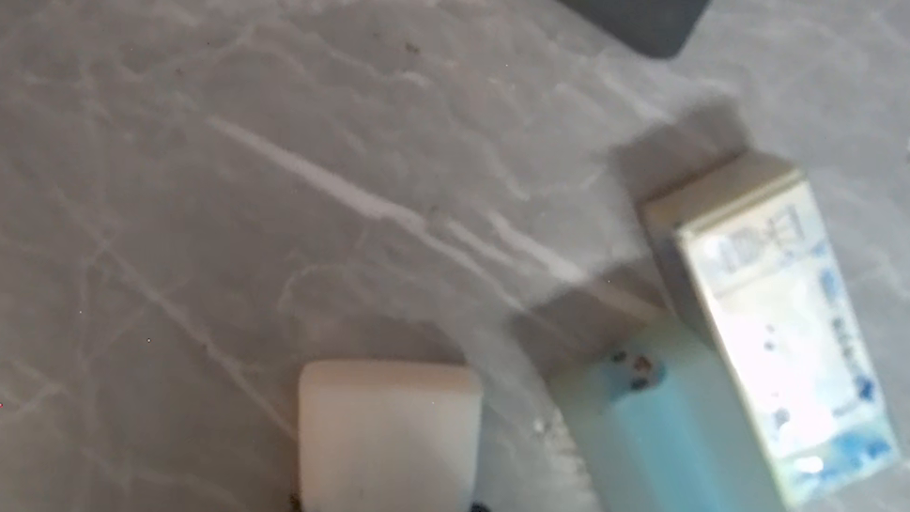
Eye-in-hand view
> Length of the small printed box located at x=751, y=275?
Somewhere around 4.3 cm.
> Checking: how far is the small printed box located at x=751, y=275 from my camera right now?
Looks like 7.9 cm.
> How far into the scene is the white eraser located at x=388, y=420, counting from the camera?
I'd say 8.4 cm.
